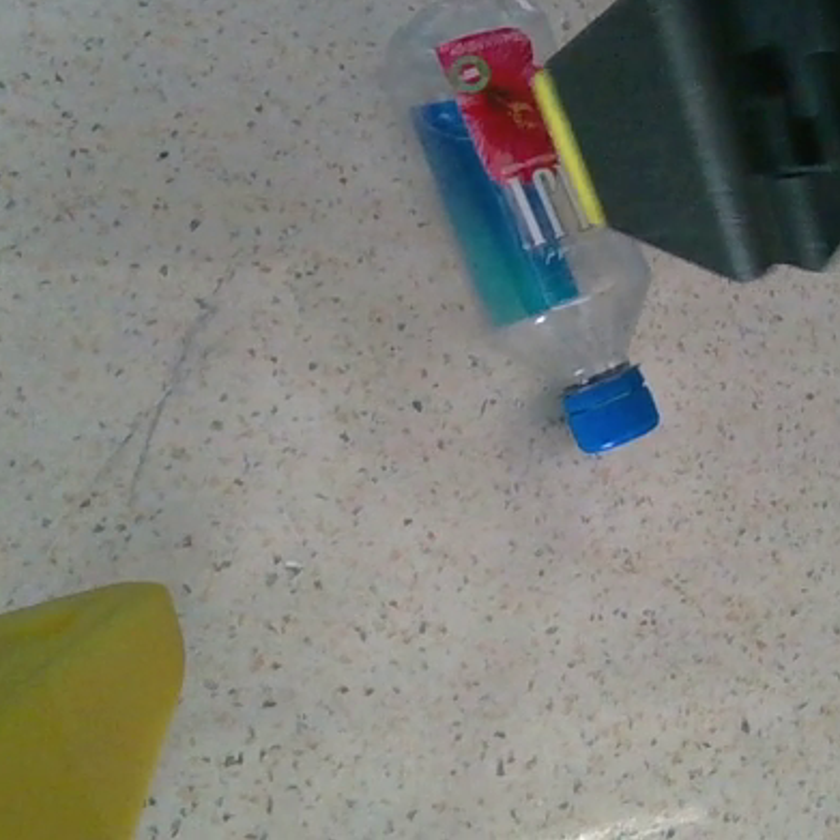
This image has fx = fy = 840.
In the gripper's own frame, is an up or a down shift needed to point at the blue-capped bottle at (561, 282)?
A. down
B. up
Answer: A
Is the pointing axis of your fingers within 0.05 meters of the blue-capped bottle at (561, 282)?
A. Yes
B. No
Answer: A
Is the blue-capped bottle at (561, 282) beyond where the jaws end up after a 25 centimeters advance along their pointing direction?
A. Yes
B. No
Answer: B
